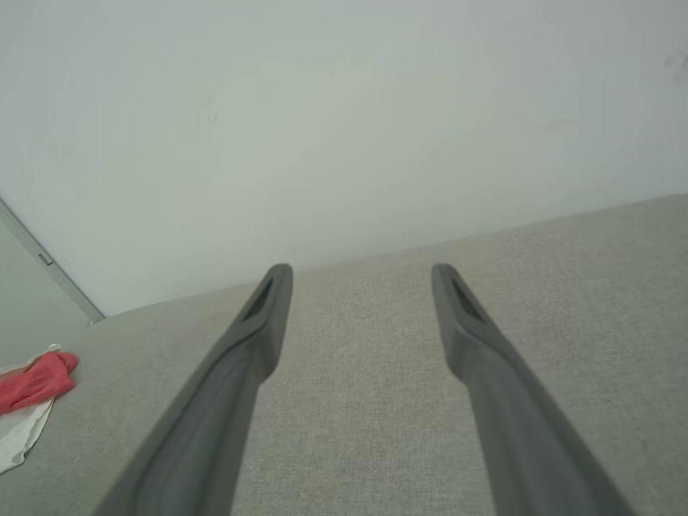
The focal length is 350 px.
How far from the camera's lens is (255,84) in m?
0.581

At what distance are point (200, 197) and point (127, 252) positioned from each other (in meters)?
0.288

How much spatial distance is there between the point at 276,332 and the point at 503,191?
587mm

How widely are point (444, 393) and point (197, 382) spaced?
0.231 meters

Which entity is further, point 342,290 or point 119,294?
point 119,294

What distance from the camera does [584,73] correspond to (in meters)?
0.469

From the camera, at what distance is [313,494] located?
0.235 m

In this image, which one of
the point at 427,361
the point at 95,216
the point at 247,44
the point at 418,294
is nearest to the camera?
the point at 427,361

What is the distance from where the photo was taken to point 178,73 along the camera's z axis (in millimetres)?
598

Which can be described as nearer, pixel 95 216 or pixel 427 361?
pixel 427 361

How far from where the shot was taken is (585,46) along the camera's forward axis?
17.88 inches

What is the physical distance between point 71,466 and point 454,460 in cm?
37.0

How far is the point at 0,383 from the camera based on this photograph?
0.456 m

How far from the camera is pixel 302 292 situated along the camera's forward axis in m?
0.471

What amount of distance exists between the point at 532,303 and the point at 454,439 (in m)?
0.146

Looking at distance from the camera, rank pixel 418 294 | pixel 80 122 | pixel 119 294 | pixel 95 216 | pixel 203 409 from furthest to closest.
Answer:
pixel 119 294
pixel 95 216
pixel 80 122
pixel 418 294
pixel 203 409

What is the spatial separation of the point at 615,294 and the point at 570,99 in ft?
1.153

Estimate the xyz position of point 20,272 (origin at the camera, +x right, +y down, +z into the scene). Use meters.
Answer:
(-0.799, 0.036, 0.857)

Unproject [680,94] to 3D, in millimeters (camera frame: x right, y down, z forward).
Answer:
(476, -231, 452)

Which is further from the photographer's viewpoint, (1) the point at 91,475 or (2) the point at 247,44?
(2) the point at 247,44

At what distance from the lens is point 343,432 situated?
10.42 inches

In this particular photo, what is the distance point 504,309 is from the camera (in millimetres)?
311

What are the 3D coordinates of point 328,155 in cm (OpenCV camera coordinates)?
(-2.8, -18.1, 61.7)
